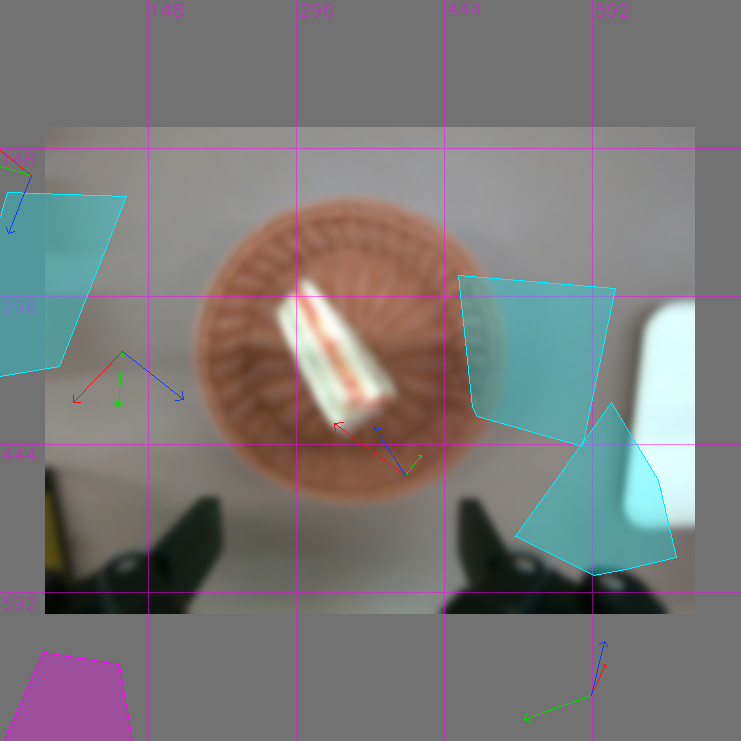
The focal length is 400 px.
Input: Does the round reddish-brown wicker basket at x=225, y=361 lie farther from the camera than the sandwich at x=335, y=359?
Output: yes
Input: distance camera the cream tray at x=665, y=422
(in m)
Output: 0.450
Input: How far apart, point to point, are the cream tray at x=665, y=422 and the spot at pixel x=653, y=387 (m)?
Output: 0.047
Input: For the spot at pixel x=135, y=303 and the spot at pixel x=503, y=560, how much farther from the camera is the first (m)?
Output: 0.314
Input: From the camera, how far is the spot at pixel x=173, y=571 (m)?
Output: 0.113
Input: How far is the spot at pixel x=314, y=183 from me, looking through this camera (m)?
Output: 0.395
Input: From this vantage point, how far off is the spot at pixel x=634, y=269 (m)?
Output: 0.414
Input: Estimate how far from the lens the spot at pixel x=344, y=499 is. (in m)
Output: 0.411
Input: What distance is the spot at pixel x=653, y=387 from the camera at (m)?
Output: 0.440
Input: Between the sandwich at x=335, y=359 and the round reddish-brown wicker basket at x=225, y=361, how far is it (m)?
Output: 0.133
